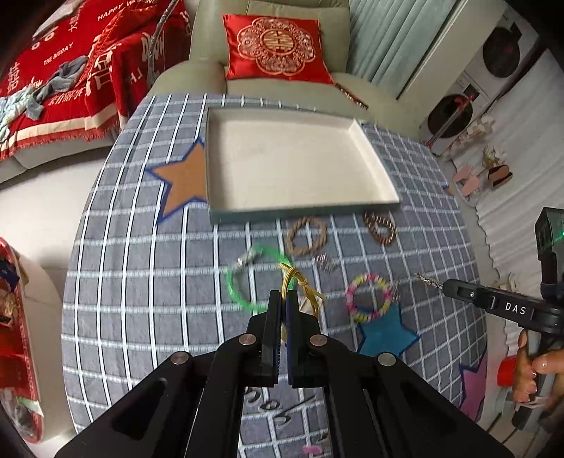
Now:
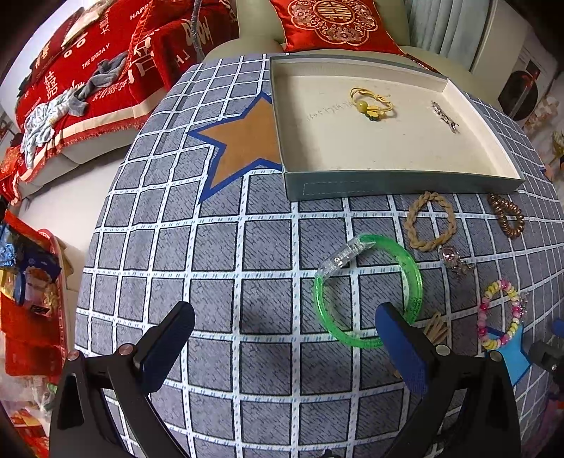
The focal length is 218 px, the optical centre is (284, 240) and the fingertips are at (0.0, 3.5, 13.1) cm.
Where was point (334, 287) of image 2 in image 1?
[238, 278]
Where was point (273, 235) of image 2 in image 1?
[202, 246]
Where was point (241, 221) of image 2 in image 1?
[183, 237]
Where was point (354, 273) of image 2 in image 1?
[251, 269]
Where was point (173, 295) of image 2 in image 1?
[142, 287]
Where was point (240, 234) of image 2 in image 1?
[183, 246]
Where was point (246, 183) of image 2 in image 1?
[186, 212]
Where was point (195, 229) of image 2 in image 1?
[154, 242]
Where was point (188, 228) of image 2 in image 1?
[149, 242]
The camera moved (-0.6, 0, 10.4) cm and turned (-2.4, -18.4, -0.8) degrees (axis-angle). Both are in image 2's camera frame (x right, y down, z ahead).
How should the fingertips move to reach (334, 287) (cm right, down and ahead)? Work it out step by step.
Match in image 1: (238, 278)
Lens distortion: too large to triangulate
Depth ≈ 13.9 cm
Right of the camera ≈ 3.3 cm
Down from the camera ≈ 3.1 cm
From the fingertips = (right, down, depth) - fingertips = (3.3, 3.1, 13.9) - (0.0, 3.5, 13.1) = (3.3, -0.4, 0.8) cm
Between the fingers? maybe
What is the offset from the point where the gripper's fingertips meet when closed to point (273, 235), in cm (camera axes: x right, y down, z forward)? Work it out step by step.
Match in image 1: (202, 246)
Lens distortion: small
Corrected for the turn = (202, 246) rotated by (2.4, 18.4, 0.8) degrees = (276, 236)
Disparity in x = 276 - 273 = 3 px, too small to triangulate
Depth ≈ 15.3 cm
Right of the camera = (x - centre x) · depth / focal length = (273 - 284) · 15.3 / 218 = -0.8 cm
Down from the camera = (y - centre y) · depth / focal length = (235 - 240) · 15.3 / 218 = -0.4 cm
From the fingertips = (right, down, depth) - fingertips = (-0.8, -0.4, 15.3) - (0.0, 3.5, 13.1) = (-0.8, -3.9, 2.2) cm
Between the fingers? no
